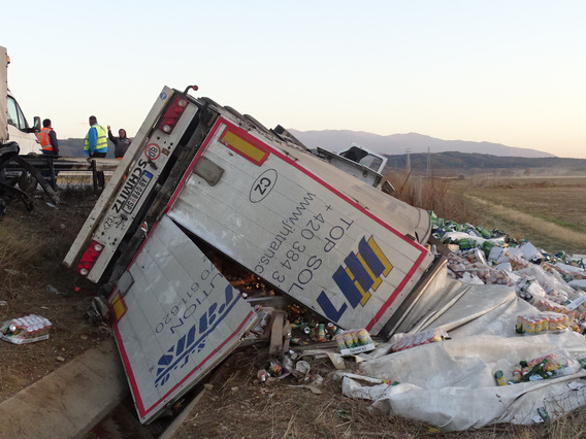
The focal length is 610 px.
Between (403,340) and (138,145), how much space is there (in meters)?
3.21

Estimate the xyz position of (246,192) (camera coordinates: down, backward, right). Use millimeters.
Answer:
(-256, -5758, -447)

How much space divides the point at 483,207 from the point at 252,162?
19170mm

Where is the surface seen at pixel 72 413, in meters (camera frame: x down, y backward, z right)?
(1.68, -5.15, -1.90)

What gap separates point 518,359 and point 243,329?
7.23 feet

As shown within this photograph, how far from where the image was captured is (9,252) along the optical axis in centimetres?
709

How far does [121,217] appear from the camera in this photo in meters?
6.22

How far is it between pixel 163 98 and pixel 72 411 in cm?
308

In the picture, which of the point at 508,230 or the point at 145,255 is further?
the point at 508,230

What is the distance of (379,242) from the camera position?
5647 mm

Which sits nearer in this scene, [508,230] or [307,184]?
[307,184]

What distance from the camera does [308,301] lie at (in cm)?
555

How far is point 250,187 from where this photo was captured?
5750mm

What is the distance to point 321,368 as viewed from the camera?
497cm

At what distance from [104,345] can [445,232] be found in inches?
250

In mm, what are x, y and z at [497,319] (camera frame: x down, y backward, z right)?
(907, -5548, 1838)

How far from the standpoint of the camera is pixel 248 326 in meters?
4.58

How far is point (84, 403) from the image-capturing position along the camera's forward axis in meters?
5.36

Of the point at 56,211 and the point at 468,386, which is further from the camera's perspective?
the point at 56,211

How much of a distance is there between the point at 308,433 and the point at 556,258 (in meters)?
7.19

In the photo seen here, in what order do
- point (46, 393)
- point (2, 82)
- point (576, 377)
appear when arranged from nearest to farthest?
point (576, 377) → point (46, 393) → point (2, 82)

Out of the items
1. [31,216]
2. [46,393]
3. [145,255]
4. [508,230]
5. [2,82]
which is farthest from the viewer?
[508,230]

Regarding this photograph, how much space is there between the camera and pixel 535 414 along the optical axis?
4.01m
